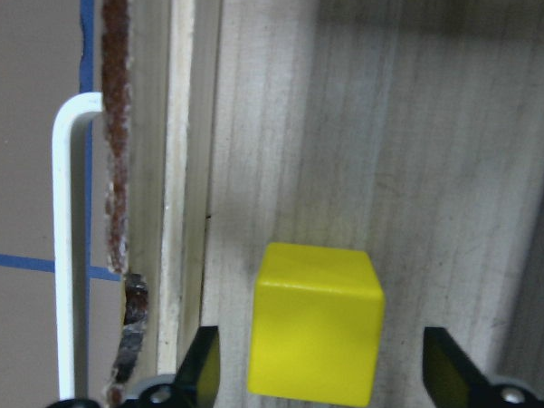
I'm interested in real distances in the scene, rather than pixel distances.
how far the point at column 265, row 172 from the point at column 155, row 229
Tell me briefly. Roughly 2.4 inches in a straight line.
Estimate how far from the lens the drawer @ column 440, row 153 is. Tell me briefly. Looks like 7.3 inches.
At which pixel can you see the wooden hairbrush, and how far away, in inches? This image doesn't seem to have a wooden hairbrush in it.
